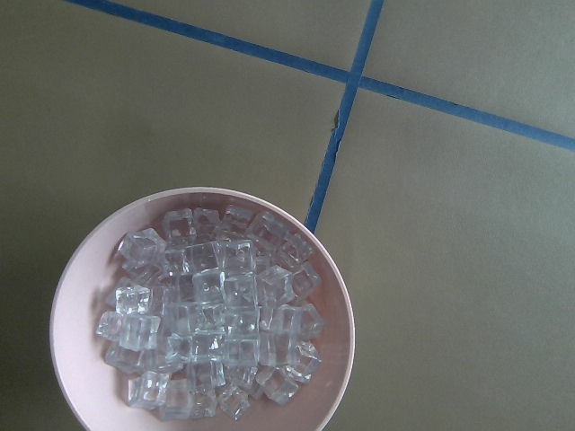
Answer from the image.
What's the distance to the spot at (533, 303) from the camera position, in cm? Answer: 37.5 centimeters
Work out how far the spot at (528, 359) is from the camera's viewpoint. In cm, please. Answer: 37.9 centimeters
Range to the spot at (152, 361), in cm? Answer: 32.1 centimeters
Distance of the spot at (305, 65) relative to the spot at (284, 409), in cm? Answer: 28.6 centimeters
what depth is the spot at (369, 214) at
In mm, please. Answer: 369 millimeters
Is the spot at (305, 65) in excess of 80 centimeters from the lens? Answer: No
